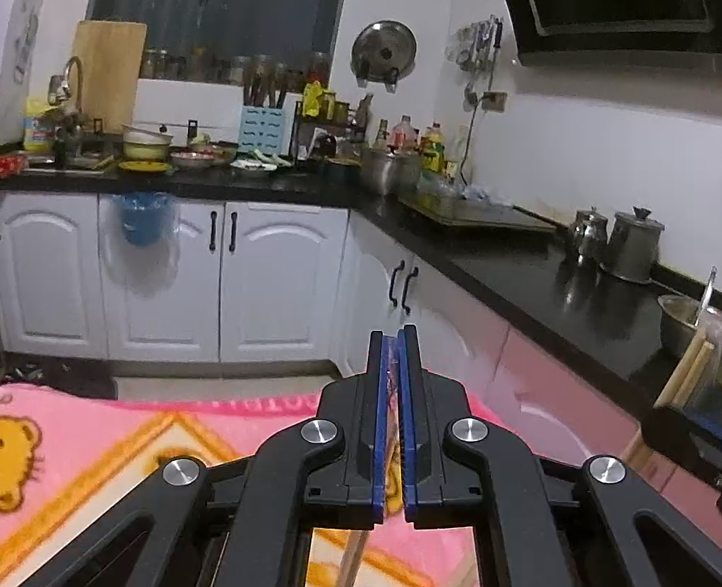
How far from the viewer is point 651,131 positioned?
3.077 ft

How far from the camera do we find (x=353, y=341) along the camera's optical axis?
1.439m

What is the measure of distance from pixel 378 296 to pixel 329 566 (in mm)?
908

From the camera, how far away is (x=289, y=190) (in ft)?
4.400

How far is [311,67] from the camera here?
5.671 ft

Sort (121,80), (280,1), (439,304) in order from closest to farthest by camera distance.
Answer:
(439,304) < (121,80) < (280,1)

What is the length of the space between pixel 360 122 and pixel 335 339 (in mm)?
931

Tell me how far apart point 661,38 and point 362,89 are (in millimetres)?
1309

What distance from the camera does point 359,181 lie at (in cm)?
153.7

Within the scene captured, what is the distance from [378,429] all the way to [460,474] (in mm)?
19

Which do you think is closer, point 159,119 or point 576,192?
point 576,192

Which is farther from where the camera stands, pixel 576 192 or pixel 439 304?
pixel 576 192

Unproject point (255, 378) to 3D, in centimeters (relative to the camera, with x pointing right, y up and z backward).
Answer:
(-38.7, -31.9, -156.9)

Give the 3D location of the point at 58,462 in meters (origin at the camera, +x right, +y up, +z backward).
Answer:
(-0.378, -0.222, -0.424)

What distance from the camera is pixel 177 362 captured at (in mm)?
1453

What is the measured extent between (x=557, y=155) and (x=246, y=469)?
1.456 metres

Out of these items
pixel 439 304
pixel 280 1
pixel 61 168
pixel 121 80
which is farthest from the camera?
pixel 280 1

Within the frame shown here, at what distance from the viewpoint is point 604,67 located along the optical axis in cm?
105.1

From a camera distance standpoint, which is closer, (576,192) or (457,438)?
(457,438)

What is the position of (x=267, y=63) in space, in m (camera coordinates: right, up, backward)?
(-0.414, 0.971, -1.667)

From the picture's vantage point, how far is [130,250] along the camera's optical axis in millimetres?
1233

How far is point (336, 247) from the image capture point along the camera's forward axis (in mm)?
1467

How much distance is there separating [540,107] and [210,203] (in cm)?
115.1
